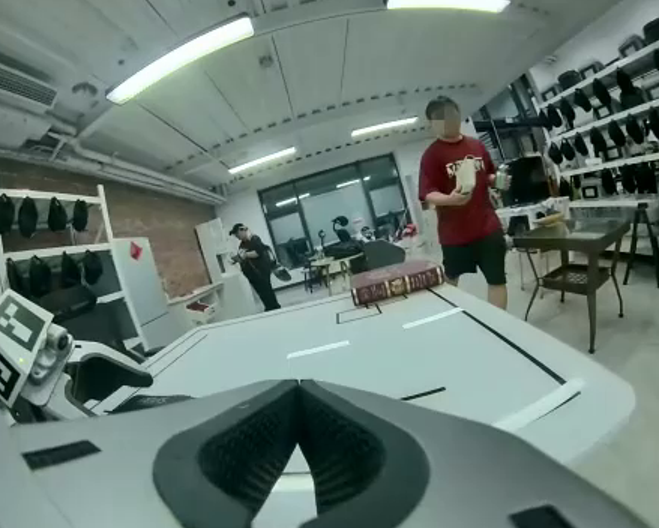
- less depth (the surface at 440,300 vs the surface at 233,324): The surface at 440,300
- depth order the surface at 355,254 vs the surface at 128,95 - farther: The surface at 355,254
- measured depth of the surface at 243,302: 370.8 cm
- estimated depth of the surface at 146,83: 111.1 cm
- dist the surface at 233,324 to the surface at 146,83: 194.3 cm
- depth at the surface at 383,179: 451.4 cm
